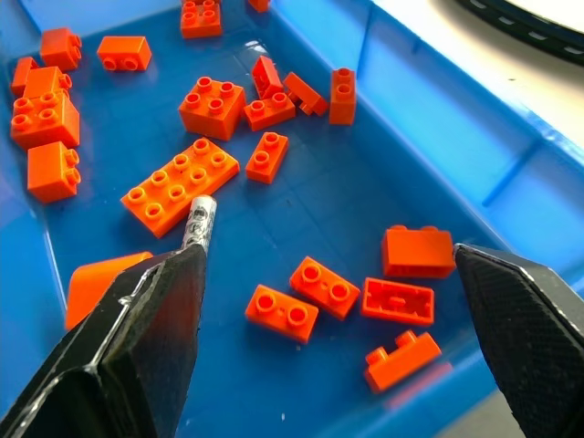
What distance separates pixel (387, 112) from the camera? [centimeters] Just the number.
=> 21.4
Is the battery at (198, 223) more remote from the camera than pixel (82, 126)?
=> No.
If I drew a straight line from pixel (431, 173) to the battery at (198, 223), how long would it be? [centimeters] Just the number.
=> 12.8
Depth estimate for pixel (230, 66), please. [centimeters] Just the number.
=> 25.6
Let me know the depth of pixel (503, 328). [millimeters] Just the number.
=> 76
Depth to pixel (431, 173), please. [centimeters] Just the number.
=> 19.8
